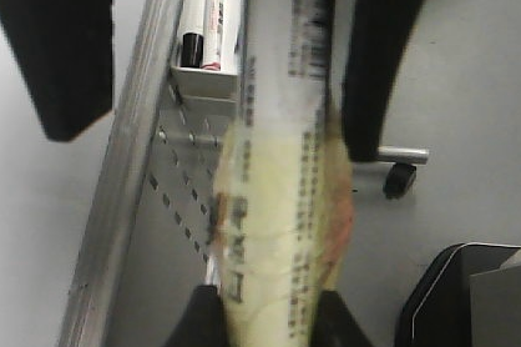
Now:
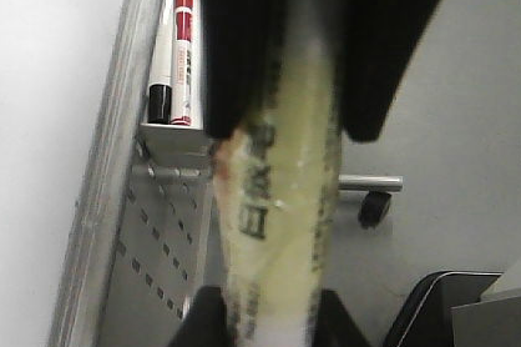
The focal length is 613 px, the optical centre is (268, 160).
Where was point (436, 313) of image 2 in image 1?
[456, 281]
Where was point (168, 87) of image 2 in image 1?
[201, 36]
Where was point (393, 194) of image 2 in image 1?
[418, 166]
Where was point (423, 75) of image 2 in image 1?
[455, 50]
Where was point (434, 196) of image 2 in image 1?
[460, 170]
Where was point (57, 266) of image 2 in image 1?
[98, 163]
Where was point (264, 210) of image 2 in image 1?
moved
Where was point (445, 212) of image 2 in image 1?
[471, 186]
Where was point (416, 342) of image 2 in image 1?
[434, 307]
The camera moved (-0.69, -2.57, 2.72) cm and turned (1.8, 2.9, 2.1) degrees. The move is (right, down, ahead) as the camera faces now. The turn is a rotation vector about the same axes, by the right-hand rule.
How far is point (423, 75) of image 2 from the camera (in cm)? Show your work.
In image 1: (455, 50)
Lens distortion: small
Without the rotation = (455, 50) rotated by (-1.8, -2.9, -2.1) degrees = (417, 65)
Shift in y = 65 − 75 = -10 px
Pixels from centre = 65 − 160 = -95 px
Depth = (focal length × move down − pixels from centre × move ahead) ÷ shift = (613 × (-2.57) − (-95) × 2.72) ÷ (-10) = (-1575.41 − (-258.4)) ÷ (-10) = -1317.01 ÷ (-10) = 131.7 cm
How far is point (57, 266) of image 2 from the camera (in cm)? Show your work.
In image 1: (98, 163)
Lens distortion: small
Without the rotation = (98, 163) rotated by (-1.8, -2.9, -2.1) degrees = (65, 189)
Shift in y = 189 − 266 = -77 px
Pixels from centre = 189 − 160 = 29 px
Depth = (focal length × move down − pixels from centre × move ahead) ÷ shift = (613 × (-2.57) − 29 × 2.72) ÷ (-77) = (-1575.41 − 78.88) ÷ (-77) = -1654.29 ÷ (-77) = 21.5 cm
